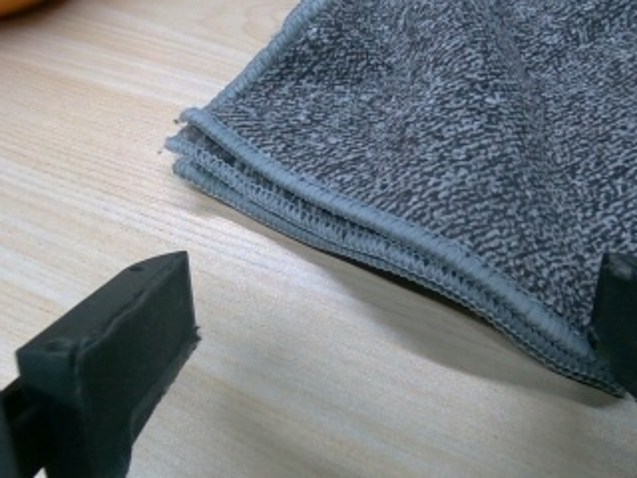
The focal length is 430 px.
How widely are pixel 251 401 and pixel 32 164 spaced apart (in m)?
0.121

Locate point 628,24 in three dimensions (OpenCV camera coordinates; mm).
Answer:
(101, -70, 133)

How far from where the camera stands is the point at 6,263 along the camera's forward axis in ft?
0.452

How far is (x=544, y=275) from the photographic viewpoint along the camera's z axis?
0.095m

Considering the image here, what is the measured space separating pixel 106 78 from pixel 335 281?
0.137 meters

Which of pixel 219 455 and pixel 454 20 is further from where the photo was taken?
pixel 454 20

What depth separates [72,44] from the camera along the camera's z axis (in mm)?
202

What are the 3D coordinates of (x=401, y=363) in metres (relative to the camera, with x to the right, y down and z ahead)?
(0.021, 0.031, 0.107)

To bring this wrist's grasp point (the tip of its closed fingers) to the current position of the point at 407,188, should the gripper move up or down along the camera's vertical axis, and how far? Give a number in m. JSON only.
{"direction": "up", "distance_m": 0.019}

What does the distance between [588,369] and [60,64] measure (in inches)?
8.81

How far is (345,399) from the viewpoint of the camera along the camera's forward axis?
0.104m

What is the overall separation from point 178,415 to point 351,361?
4.4cm

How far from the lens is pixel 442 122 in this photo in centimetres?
11.4

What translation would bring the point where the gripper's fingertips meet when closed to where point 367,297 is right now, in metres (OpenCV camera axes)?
(-0.004, 0.010, 0.007)

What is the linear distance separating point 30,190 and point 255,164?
83mm

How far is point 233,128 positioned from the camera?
137mm

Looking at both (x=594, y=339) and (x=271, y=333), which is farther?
(x=271, y=333)

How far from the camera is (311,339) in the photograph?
11.4 centimetres

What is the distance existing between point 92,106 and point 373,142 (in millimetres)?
119

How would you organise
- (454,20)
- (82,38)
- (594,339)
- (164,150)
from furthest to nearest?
(82,38) → (164,150) → (454,20) → (594,339)

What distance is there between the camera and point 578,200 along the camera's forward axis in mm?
96

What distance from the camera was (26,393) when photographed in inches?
2.27

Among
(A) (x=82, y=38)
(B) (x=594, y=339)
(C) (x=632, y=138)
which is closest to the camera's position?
(B) (x=594, y=339)

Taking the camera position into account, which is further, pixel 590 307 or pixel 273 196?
pixel 273 196

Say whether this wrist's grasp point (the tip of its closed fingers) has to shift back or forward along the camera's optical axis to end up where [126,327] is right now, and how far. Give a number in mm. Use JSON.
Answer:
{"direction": "back", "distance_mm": 46}

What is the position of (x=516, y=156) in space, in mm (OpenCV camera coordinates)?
(51, -21, 107)

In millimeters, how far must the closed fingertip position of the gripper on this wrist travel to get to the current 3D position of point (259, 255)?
39
